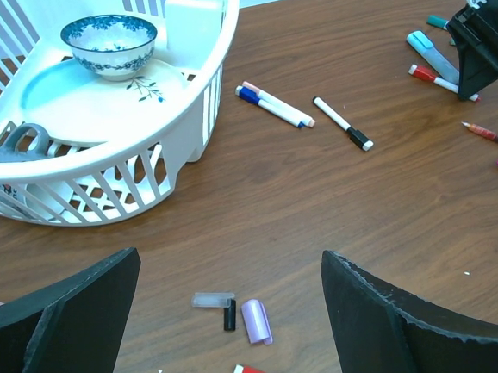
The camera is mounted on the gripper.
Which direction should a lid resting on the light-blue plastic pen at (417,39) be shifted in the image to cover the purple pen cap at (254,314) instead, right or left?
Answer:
left
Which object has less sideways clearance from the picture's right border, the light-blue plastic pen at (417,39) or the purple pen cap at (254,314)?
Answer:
the light-blue plastic pen
